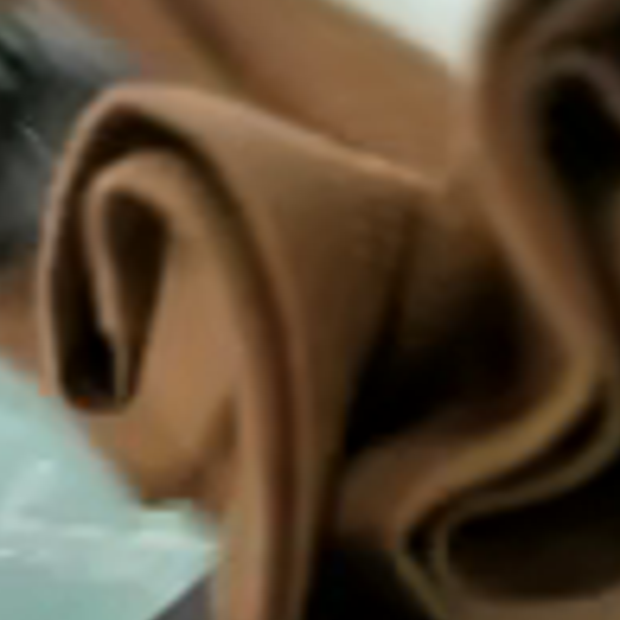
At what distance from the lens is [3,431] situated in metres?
0.531

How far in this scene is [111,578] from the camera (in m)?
0.493

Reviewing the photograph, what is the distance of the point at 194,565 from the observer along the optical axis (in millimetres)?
470

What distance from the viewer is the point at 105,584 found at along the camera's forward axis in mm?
494

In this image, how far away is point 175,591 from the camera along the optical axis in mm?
475

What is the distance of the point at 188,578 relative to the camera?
470 mm

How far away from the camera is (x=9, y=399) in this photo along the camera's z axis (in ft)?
1.738
